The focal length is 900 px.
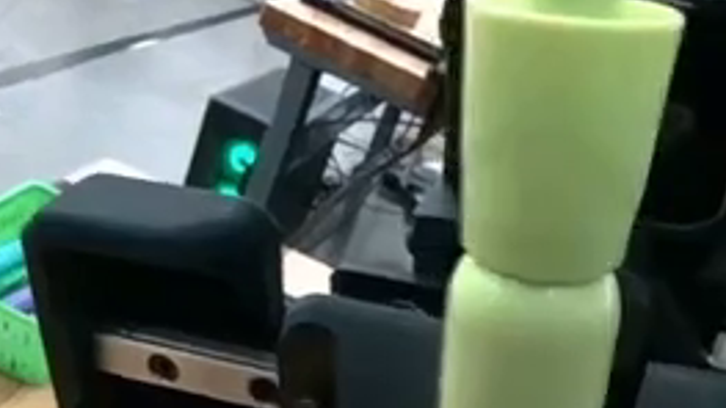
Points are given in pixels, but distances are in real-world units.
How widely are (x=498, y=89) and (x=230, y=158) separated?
7.410 ft

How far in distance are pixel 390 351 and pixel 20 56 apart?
345.6cm

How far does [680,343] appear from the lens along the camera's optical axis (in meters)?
0.15

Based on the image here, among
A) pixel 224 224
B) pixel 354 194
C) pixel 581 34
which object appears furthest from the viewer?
pixel 354 194

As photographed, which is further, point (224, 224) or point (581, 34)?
point (224, 224)

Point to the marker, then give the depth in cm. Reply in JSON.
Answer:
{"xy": [545, 235], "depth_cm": 7.8}

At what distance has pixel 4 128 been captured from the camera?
278.8cm

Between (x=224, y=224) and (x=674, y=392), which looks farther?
(x=224, y=224)

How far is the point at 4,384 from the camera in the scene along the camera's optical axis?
1.854ft

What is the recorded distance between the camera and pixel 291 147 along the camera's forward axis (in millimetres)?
2044

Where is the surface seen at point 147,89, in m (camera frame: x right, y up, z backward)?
(-0.788, 0.411, -3.474)

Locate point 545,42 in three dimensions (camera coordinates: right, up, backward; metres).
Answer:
(0.014, 0.012, -0.072)

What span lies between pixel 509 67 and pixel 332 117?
2316mm

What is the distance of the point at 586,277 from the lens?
8.0 cm

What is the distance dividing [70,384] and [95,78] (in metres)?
3.39

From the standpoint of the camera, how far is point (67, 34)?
369.8 centimetres

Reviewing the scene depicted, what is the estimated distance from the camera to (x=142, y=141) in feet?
10.04

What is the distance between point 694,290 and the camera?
0.15 meters
